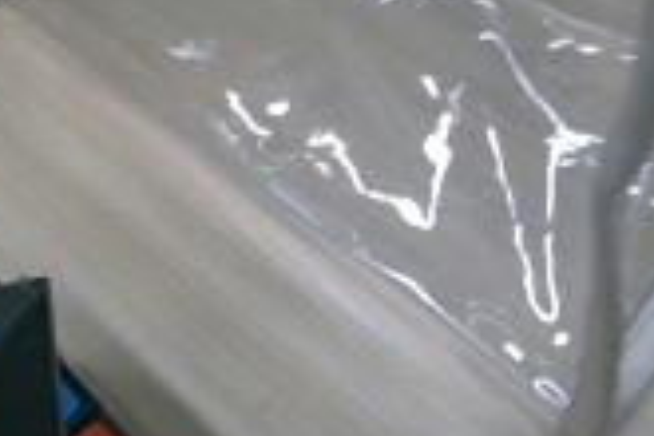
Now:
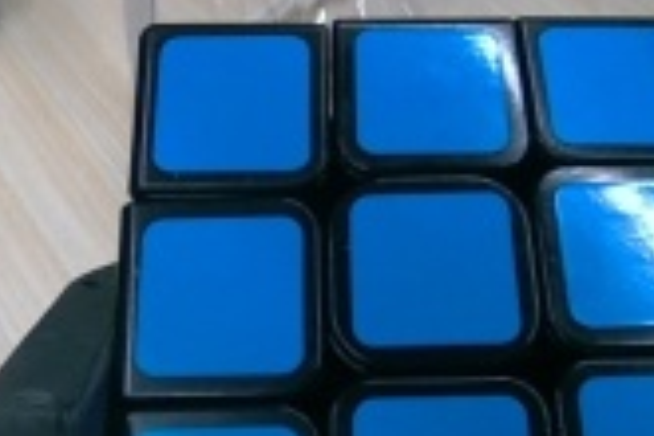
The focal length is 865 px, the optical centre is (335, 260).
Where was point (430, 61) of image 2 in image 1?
moved
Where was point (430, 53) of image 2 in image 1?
moved
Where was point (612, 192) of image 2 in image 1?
out of view
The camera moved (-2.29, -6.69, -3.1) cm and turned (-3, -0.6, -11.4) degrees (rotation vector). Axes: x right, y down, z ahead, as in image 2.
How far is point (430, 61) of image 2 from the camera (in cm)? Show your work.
In image 1: it moved, so can't triangulate
Depth by eye ≈ 9.1 cm
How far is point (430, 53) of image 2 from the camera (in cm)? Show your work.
In image 1: it moved, so can't triangulate
Depth by eye ≈ 9.2 cm
